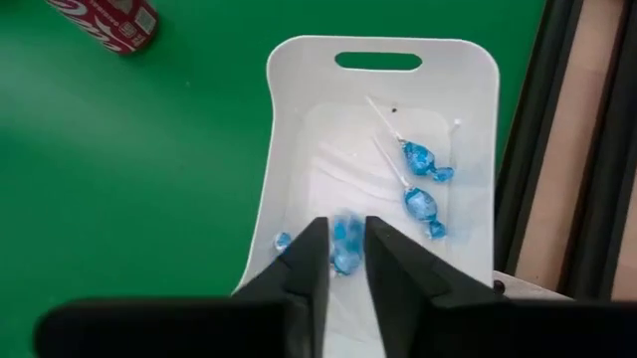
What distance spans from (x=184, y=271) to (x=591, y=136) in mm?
332

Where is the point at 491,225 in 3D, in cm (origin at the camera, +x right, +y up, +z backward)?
(8.9, -2.4, -16.3)

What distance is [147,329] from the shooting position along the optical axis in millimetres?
35

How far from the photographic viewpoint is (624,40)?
243 millimetres

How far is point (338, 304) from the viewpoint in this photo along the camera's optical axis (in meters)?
0.232

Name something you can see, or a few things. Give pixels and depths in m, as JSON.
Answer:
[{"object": "blurred blue sweet", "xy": [346, 242], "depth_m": 0.233}]

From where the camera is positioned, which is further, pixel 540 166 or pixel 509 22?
pixel 509 22

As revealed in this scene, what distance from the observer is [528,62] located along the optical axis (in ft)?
0.850

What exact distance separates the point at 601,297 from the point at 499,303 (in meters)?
0.237

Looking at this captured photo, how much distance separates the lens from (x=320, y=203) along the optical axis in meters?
0.252

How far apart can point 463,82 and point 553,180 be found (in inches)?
4.16

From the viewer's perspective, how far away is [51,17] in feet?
1.181

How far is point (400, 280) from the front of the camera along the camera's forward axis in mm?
74

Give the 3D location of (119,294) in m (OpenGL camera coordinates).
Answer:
(-0.166, -0.098, -0.270)

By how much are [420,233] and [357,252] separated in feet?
0.158

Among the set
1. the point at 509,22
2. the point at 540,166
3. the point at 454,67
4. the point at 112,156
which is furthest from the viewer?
the point at 112,156

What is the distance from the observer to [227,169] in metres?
0.280

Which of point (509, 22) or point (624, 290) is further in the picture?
point (509, 22)
